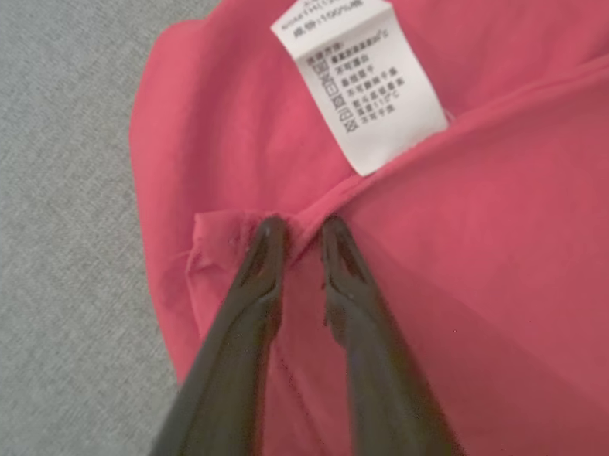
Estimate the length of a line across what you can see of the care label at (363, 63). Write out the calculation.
Physical size ≈ 2.7 cm
Edges: (310, 94), (406, 40)
Apparent size = √((406 - 310)² + (94 - 40)²) = 110 px
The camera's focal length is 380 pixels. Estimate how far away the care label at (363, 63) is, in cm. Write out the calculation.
Depth = focal length × physical size / apparent size = 380 × 2.7 / 110 = 9.3 cm
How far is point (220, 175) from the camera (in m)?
0.104
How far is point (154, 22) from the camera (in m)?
0.135
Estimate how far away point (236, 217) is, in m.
0.097
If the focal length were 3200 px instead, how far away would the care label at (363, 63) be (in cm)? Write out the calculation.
Depth = focal length × physical size / apparent size = 3200 × 2.7 / 110 = 78.5 cm
